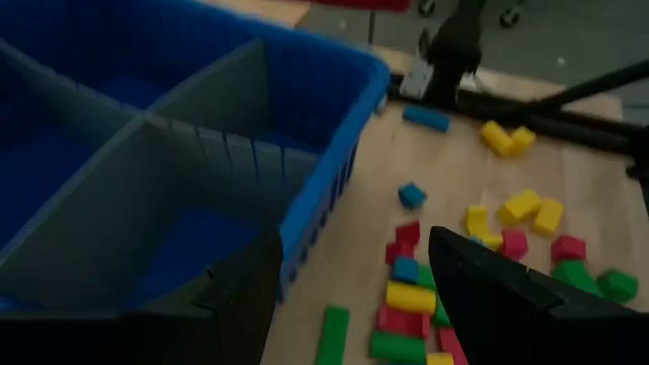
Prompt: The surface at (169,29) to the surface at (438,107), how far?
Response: about 19.9 in

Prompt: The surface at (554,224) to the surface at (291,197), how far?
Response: about 15.5 in

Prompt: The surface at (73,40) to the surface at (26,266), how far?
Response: about 18.1 in

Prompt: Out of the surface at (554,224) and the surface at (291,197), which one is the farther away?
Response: the surface at (554,224)

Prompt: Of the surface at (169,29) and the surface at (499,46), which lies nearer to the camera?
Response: the surface at (169,29)

